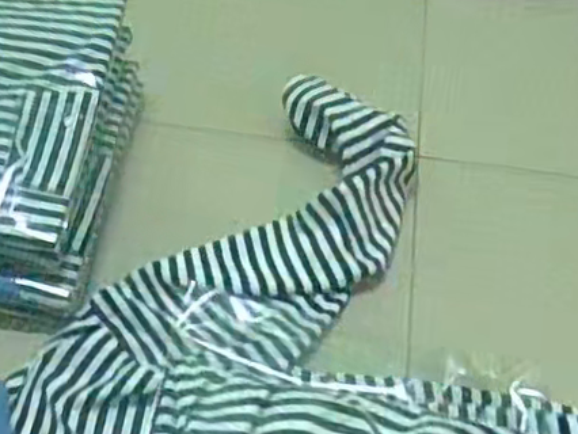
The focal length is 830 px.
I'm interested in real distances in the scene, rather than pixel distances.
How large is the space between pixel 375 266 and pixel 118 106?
0.897 ft

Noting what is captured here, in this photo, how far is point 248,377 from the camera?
620 mm

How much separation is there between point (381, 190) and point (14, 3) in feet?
1.242

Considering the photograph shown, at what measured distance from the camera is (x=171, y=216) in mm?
827

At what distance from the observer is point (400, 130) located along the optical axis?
75.7cm

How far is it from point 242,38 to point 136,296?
396mm

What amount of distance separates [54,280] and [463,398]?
0.322 meters

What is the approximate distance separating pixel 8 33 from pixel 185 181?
0.231 m

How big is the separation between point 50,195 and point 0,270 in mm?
78

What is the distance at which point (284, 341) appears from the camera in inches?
25.63

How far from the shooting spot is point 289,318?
66.5 centimetres

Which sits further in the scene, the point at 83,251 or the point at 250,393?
the point at 83,251

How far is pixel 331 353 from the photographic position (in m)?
0.663

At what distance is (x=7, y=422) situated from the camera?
1.985 feet

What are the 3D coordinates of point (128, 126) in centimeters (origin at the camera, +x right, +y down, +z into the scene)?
(-15.3, -8.6, 77.5)

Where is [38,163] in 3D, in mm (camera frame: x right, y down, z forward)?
(-202, -43, 649)

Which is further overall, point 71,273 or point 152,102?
point 152,102

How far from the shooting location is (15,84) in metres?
0.689

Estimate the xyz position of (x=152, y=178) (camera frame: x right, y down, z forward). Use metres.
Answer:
(-0.138, -0.039, 0.827)

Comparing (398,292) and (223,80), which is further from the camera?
(223,80)

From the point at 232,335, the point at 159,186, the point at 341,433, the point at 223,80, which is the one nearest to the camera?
the point at 341,433

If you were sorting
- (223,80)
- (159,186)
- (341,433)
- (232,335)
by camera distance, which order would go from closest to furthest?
(341,433) → (232,335) → (159,186) → (223,80)

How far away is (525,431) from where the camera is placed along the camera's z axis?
621 mm
